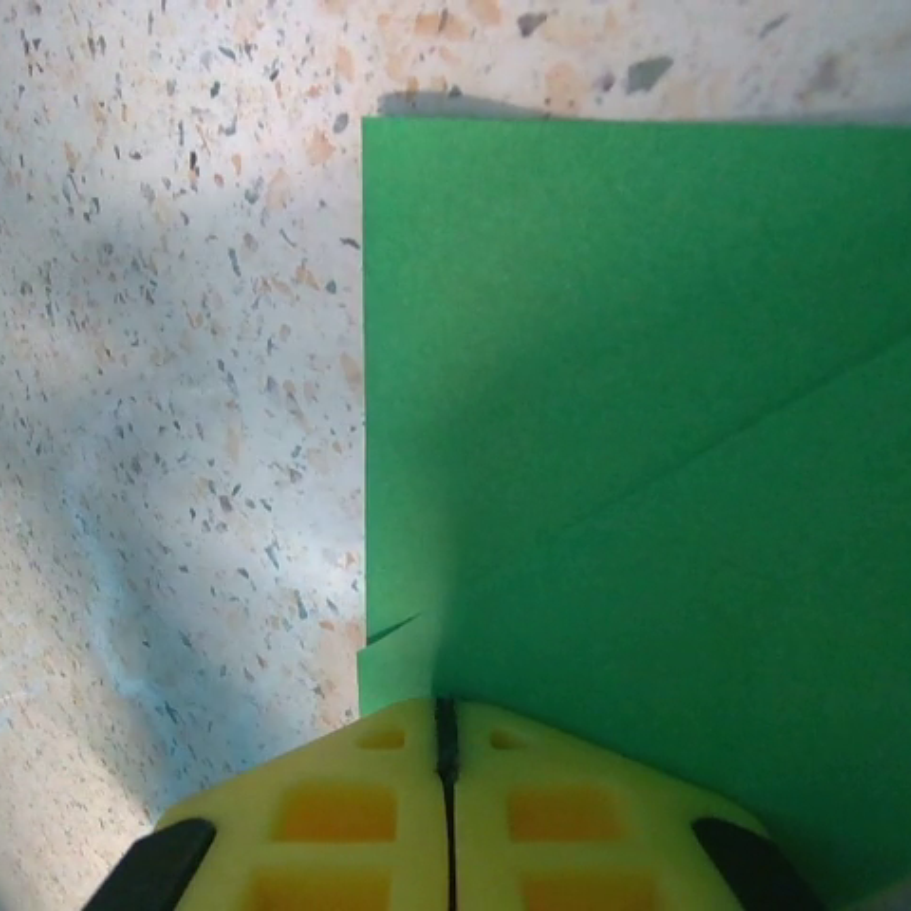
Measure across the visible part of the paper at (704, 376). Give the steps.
Real span ≈ 5.6 cm
Edge pixels: (704, 126), (704, 784)
Span in the image = 784 - 126 = 658 px
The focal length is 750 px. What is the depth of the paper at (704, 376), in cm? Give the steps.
Depth = focal length · real span / span in the image = 750 · 5.6 / 658 = 6.4 cm
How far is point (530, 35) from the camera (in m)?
0.06
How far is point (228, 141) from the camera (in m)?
0.09
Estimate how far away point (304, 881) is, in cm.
5.7
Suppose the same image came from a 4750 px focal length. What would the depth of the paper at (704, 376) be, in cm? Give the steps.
Depth = focal length · real span / span in the image = 4750 · 5.6 / 658 = 40.4 cm
